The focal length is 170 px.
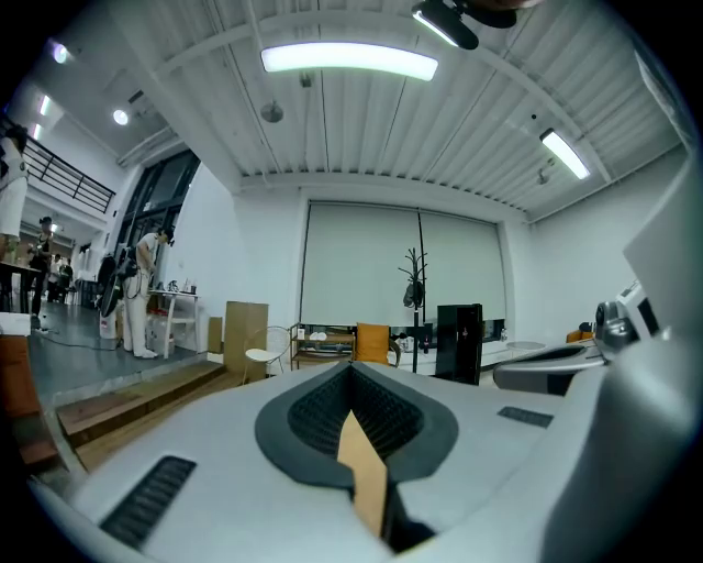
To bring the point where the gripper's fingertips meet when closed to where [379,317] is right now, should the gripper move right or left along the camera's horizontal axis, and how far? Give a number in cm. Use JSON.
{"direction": "right", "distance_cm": 38.3}

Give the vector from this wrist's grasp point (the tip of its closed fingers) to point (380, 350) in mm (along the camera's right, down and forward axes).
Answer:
(329, 720, 1638)

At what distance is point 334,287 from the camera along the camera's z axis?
86.77 inches

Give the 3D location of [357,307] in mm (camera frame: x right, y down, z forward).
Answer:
(97, 354, 2175)

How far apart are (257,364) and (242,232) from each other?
176.5cm

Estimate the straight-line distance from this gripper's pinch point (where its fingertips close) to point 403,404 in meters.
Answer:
0.049

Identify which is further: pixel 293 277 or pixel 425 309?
pixel 425 309

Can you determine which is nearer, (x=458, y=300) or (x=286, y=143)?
(x=286, y=143)

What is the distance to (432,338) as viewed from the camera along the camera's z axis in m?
2.137

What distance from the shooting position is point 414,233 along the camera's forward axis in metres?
2.412

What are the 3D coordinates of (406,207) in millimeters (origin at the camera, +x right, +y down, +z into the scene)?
(918, -1189, 2485)

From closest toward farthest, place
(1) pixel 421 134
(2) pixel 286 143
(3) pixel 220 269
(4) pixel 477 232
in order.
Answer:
(1) pixel 421 134, (2) pixel 286 143, (3) pixel 220 269, (4) pixel 477 232

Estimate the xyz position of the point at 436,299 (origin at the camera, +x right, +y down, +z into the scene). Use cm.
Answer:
(126.4, 27.9, 226.3)

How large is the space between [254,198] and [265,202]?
8.65 inches

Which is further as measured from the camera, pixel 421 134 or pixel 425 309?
pixel 425 309

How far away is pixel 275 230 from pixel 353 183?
1.271 meters

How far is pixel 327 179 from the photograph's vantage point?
2.145m

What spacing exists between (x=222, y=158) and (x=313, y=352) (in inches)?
108.90

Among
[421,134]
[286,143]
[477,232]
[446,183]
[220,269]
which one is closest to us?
[421,134]

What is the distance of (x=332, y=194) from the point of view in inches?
91.06

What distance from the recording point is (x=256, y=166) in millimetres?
1951

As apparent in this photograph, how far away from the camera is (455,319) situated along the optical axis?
5.473ft

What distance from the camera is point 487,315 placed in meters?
2.276

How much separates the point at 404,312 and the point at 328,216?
1.777 meters

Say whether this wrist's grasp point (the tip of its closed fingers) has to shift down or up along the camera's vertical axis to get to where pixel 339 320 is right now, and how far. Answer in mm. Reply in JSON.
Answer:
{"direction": "down", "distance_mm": 471}

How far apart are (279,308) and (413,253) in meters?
1.764

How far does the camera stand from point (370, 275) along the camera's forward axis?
2256mm
